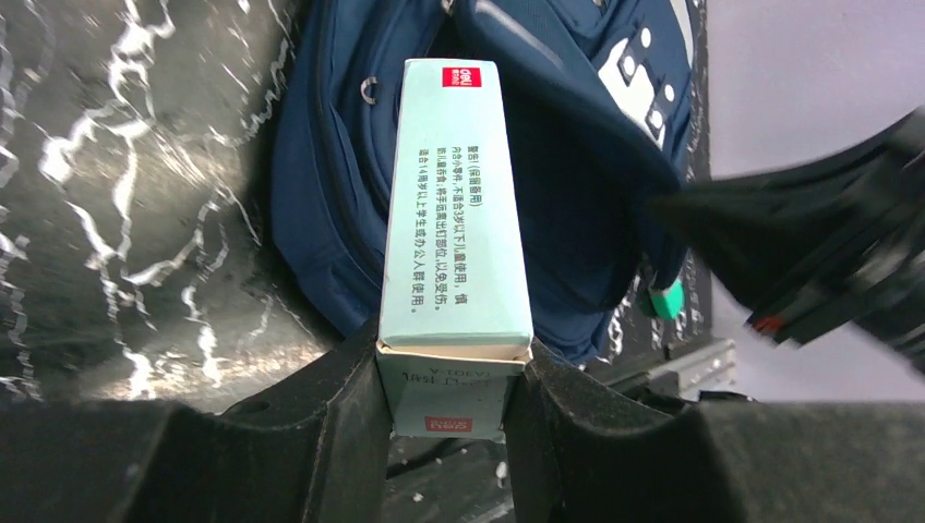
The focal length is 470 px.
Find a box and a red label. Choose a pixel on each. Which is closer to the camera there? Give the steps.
Box: pixel (454, 354), depth ~ 10.5 cm
Red label: pixel (460, 76), depth ~ 15.4 cm
Depths: 10.5 < 15.4
Closer: box
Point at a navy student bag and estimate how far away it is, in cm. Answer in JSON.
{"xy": [592, 60], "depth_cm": 34.8}
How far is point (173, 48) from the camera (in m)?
0.247
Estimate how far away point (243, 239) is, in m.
0.271
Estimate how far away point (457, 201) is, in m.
0.125
